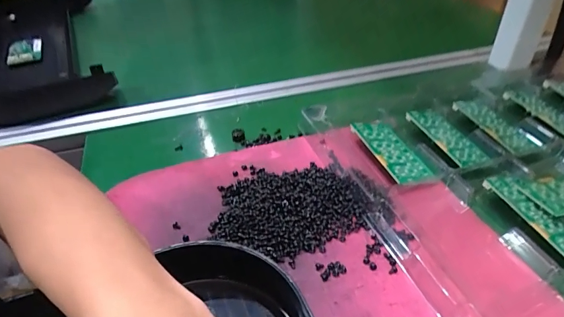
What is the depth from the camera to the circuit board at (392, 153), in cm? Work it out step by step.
Opposite edges: (350, 125), (433, 176)
Actual size across the view ~ 9.7 cm
Size in pixels = sqrt((433 - 350)**2 + (176 - 125)**2) = 97 px
Focal length ~ 400 px
Depth = focal length * actual size / size in pixels = 400 * 9.7 / 97 = 40.0 cm
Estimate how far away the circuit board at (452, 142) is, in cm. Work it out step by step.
Opposite edges: (416, 110), (476, 164)
Actual size across the view ~ 8.5 cm
Size in pixels = sqrt((476 - 416)**2 + (164 - 110)**2) = 81 px
Depth = focal length * actual size / size in pixels = 400 * 8.5 / 81 = 42.0 cm
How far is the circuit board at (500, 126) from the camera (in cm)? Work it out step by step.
Opposite edges: (461, 100), (530, 151)
Actual size across the view ~ 9.3 cm
Size in pixels = sqrt((530 - 461)**2 + (151 - 100)**2) = 86 px
Depth = focal length * actual size / size in pixels = 400 * 9.3 / 86 = 43.3 cm
